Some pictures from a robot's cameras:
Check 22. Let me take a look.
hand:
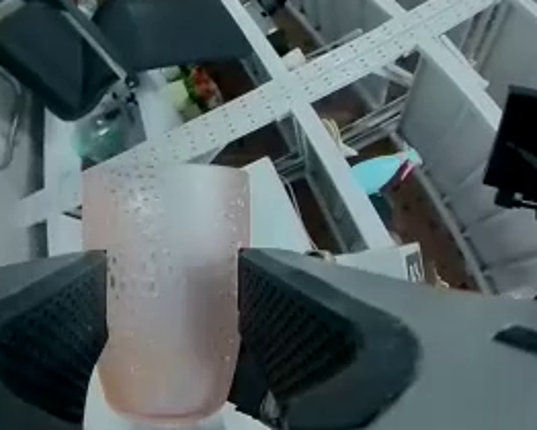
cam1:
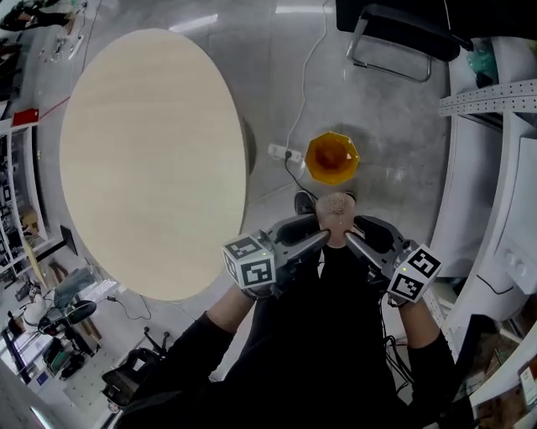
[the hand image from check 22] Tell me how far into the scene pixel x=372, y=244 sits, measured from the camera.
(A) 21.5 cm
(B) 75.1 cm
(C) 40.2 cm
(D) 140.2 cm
B
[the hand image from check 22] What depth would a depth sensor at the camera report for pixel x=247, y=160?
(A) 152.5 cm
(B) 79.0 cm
A
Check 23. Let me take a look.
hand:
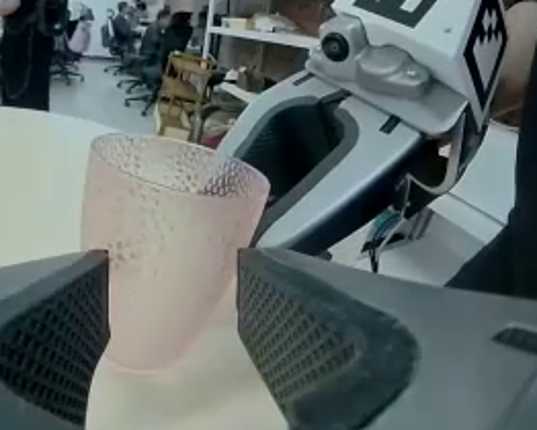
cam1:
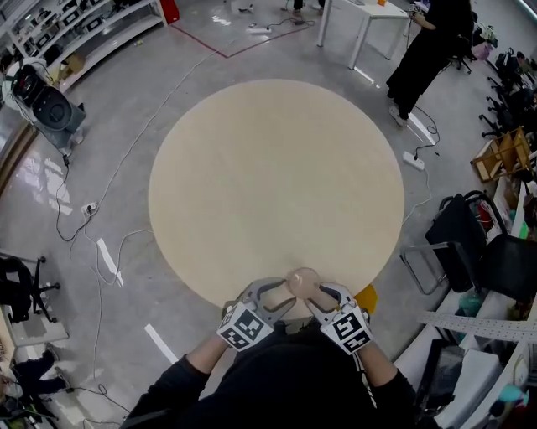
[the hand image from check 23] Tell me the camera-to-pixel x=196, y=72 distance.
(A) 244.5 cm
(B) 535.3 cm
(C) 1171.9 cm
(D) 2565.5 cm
A
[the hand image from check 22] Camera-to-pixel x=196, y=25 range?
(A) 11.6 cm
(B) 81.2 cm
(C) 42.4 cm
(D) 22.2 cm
B
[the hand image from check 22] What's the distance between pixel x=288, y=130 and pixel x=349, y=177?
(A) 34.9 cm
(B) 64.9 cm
B
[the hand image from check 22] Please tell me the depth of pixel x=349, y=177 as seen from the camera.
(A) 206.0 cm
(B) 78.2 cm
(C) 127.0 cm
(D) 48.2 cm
B
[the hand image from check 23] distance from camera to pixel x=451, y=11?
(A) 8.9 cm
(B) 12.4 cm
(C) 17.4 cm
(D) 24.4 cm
B
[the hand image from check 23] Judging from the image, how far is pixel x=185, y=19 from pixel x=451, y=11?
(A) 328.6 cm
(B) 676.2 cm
A
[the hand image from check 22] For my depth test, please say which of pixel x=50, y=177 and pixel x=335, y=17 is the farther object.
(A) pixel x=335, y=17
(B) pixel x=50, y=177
A
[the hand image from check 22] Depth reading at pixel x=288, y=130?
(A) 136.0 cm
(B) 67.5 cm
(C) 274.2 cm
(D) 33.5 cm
A
